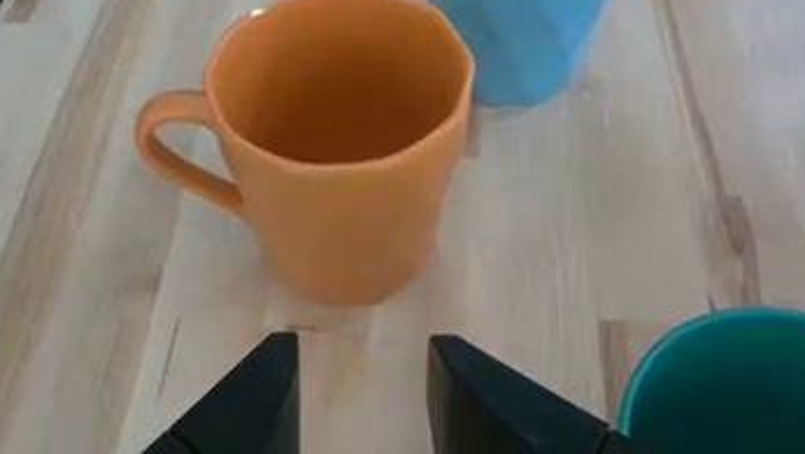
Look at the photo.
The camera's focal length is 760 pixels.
[request] If I tell a helper to swap the teal cup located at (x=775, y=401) with the orange mug, in which direction would they carry the teal cup across the image, left or right?
[reply] left
[request] From this camera angle, which side of the orange mug should you avoid searching to find the teal cup: right or left?
[reply] left
[request] To stretch a string straight from the camera to one object, which needs the longer string, the teal cup or the orange mug?
[reply] the orange mug
[request] Suppose the orange mug were placed in the teal cup's spot. Would it appear larger in the camera image than it does now?
[reply] yes
